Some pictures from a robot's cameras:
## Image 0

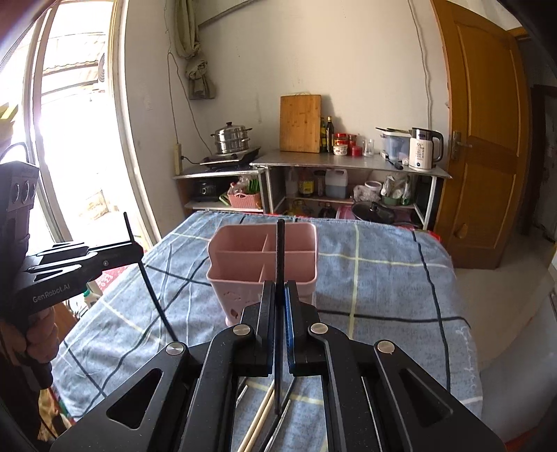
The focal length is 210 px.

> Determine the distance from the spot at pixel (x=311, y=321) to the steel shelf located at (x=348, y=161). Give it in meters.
roughly 1.25 m
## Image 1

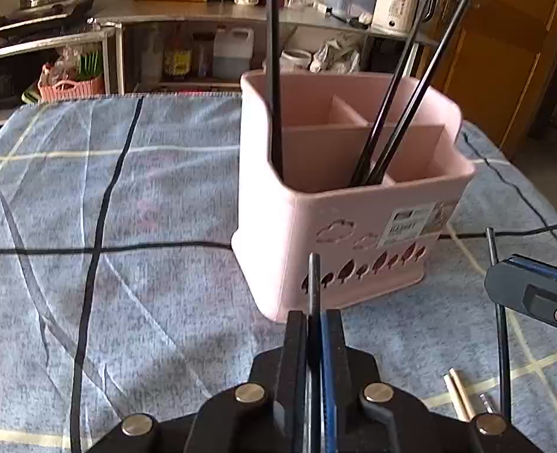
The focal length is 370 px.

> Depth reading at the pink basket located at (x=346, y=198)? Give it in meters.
roughly 0.19 m
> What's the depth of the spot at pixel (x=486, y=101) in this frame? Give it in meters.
roughly 1.44 m
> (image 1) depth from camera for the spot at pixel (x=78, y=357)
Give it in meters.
roughly 0.20 m
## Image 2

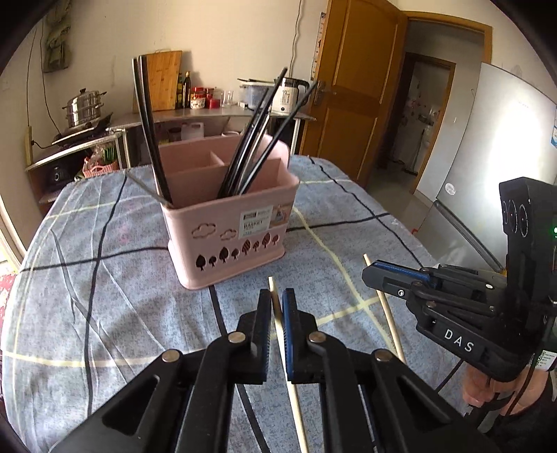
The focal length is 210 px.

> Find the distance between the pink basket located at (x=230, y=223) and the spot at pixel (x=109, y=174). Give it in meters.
roughly 0.44 m
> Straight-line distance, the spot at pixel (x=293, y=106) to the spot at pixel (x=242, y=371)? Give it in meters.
roughly 1.30 m
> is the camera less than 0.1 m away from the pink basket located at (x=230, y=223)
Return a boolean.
false
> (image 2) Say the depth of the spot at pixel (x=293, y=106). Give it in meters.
roughly 1.07 m
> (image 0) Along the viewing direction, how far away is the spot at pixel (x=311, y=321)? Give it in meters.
roughly 0.09 m
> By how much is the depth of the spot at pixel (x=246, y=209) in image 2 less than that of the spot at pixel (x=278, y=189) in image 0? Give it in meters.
1.26 m
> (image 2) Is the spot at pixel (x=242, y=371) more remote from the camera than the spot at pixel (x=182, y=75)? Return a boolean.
false
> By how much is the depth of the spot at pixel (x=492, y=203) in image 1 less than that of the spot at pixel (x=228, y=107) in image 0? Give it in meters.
1.13 m
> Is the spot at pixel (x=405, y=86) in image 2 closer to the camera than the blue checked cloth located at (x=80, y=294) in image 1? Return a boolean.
false
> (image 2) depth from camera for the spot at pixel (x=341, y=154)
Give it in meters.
roughly 1.56 m
